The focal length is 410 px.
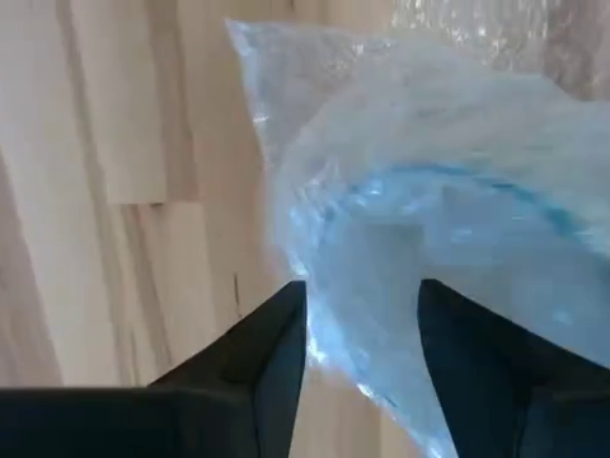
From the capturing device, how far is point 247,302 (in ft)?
0.681

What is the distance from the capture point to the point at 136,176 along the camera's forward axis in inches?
7.53

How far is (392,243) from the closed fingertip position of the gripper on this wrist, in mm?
78

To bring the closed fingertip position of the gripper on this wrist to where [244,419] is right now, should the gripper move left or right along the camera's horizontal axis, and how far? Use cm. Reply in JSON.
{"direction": "left", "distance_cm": 2.4}

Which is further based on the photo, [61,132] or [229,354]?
[61,132]

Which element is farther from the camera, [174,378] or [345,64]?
[345,64]

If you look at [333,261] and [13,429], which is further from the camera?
[333,261]

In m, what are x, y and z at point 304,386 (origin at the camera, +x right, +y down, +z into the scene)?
(0.000, 0.084, 0.221)

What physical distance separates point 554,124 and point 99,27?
7.76 inches

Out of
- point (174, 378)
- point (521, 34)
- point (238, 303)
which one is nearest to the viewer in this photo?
point (174, 378)

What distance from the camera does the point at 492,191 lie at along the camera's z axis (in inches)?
6.90

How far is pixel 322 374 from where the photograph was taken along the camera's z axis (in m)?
0.218

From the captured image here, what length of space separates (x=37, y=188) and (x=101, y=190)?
0.096ft

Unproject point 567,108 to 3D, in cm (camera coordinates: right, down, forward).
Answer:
(11.5, -5.3, 17.3)

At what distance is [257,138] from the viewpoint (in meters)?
0.183

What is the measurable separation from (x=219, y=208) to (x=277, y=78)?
0.064m

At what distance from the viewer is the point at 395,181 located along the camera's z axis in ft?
0.572

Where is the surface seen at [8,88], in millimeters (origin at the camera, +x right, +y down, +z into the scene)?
(-127, -60, 183)

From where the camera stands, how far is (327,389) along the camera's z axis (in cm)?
22.1

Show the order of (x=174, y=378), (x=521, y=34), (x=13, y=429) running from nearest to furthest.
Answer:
(x=13, y=429) → (x=174, y=378) → (x=521, y=34)

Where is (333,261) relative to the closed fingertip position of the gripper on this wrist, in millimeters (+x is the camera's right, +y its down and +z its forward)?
(-4, -4, 78)

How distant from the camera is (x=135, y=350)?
219 millimetres

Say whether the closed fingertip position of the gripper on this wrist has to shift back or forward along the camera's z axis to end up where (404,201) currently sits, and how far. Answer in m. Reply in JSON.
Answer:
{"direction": "forward", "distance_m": 0.069}

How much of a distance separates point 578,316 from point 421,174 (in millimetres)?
104

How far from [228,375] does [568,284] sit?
185mm

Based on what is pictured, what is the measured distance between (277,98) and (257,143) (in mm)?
21

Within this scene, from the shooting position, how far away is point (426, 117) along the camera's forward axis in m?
0.172
